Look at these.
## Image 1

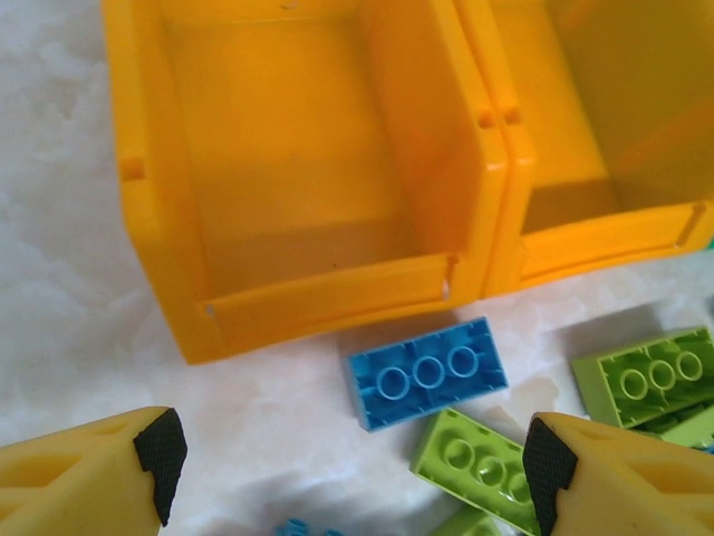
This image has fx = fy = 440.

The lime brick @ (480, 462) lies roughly 12.0 centimeters from the fingertips.
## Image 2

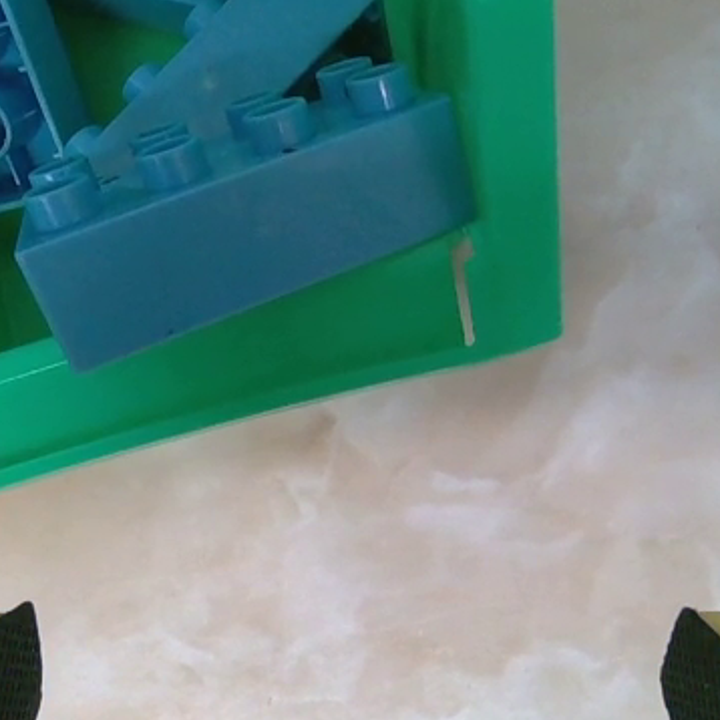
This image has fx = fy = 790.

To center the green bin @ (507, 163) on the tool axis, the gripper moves 2.1 centimeters right and 5.0 centimeters up.
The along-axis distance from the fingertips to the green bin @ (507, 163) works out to 3.5 centimeters.
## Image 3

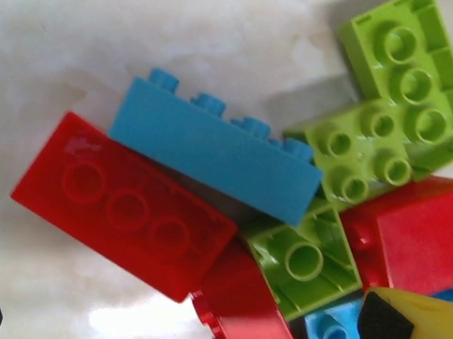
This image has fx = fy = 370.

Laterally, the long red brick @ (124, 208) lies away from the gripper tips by 1.7 centimeters left.
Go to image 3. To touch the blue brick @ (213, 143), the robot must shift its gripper 1.0 centimeters right, 3.2 centimeters up and 3.0 centimeters forward.
